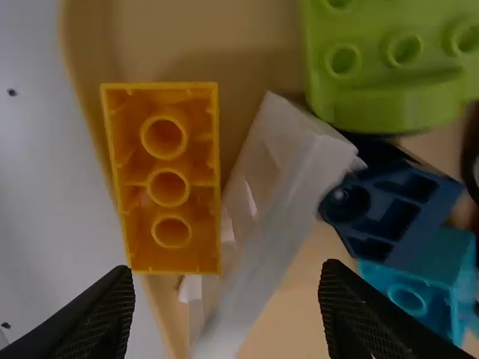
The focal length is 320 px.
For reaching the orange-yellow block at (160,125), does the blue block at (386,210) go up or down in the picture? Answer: up
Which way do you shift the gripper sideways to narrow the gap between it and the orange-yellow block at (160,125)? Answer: left
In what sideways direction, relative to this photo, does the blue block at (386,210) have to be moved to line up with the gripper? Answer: left
